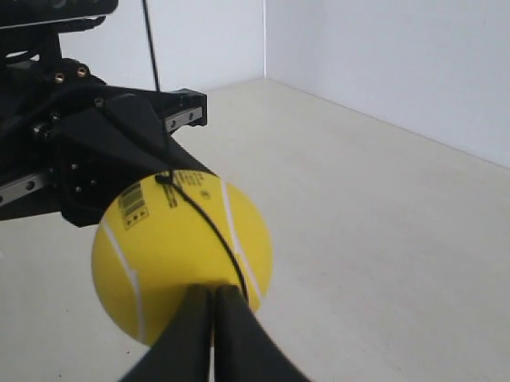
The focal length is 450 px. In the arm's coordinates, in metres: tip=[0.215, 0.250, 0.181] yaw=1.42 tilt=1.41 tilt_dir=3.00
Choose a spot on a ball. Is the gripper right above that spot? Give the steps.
Ball: at (178, 259)
Where the gripper would land: (216, 315)
Error right in the image: about -0.009 m
Error up in the image: about 0.005 m
Image right, in the arm's axes = (cos(yaw), sin(yaw)) = (cos(1.42), sin(1.42)) = (0.150, 0.989)
Image up, in the arm's axes = (-sin(yaw), cos(yaw)) = (-0.989, 0.150)
Move = error right * image right + error up * image up = -0.009 * (0.150, 0.989) + 0.005 * (-0.989, 0.150) = (-0.006, -0.008) m
New position = tip + move = (0.215, 0.250) + (-0.006, -0.008) = (0.209, 0.242) m
Distance to move = sqrt((-0.006)^2 + (-0.008)^2) = 0.010 m
Lined up (within 0.02 m)? 0.010 < 0.02, so yes
